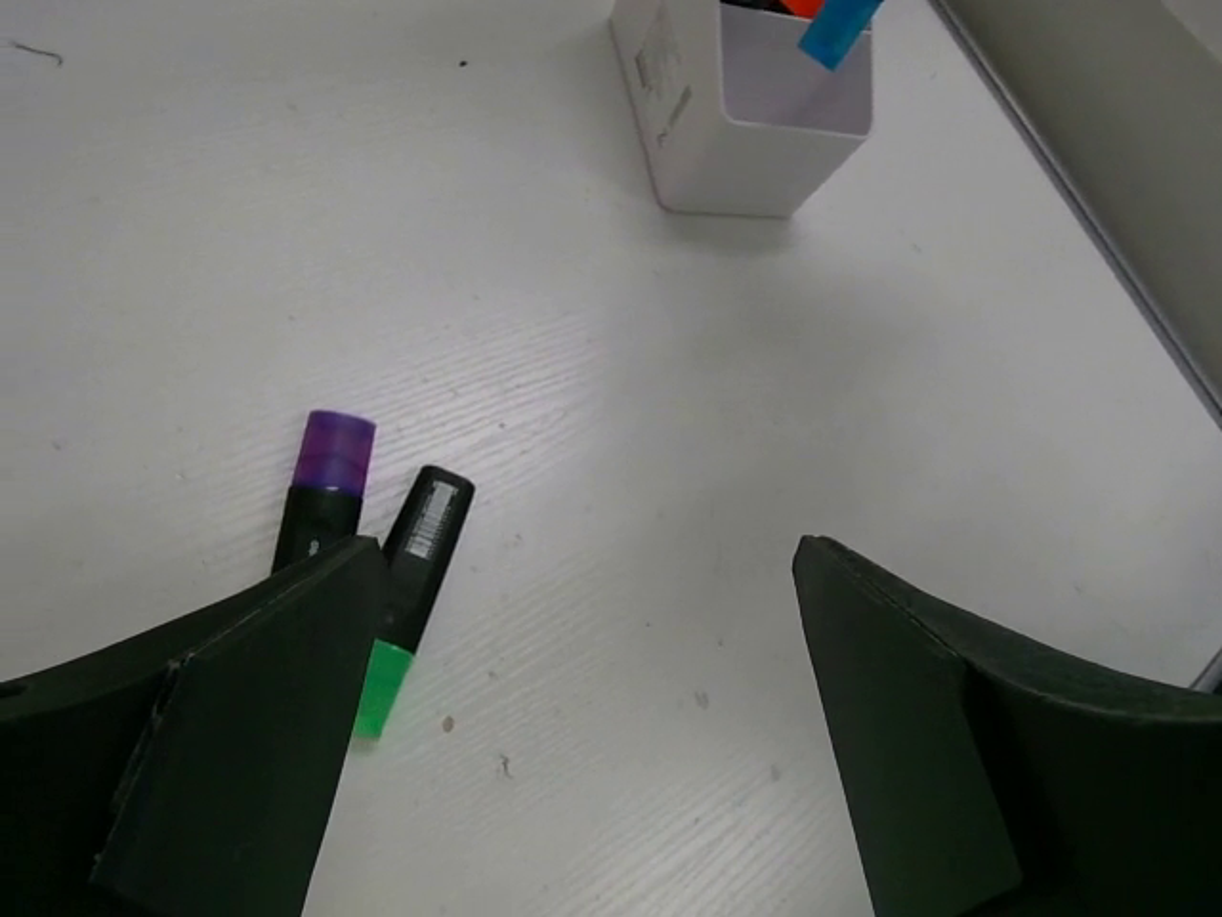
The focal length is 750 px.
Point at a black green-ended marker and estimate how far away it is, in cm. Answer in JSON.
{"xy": [422, 539], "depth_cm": 28.9}
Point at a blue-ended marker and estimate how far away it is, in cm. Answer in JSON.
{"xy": [829, 29], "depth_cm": 31.2}
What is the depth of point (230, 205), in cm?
31.8
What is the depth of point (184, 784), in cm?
8.1
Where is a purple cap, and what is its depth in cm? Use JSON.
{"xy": [337, 444], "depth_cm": 28.6}
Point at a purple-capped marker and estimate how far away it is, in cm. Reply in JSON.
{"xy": [325, 497], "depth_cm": 27.7}
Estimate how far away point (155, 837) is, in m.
0.076
